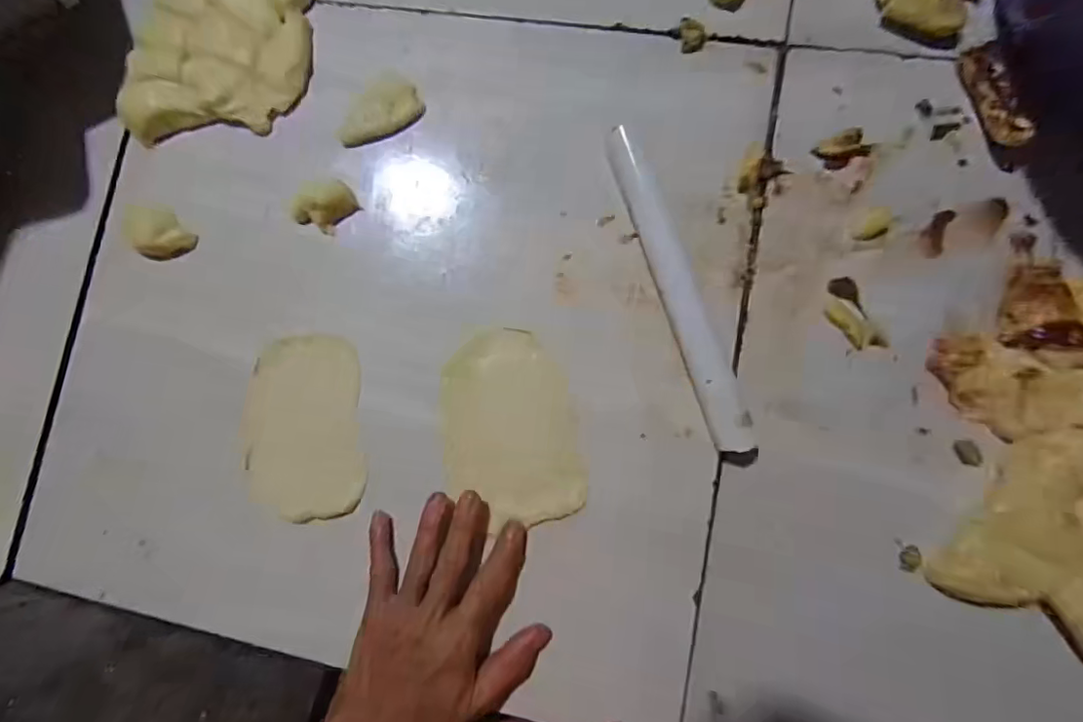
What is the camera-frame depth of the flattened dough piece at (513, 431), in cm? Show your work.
Opposite edges: (495, 328), (495, 534)
Actual size across the view ~ 14.6 cm
Apparent size = 534 - 328 = 206 px
Focal length ~ 540 px
Depth = focal length * actual size / apparent size = 540 * 14.6 / 206 = 38.3 cm
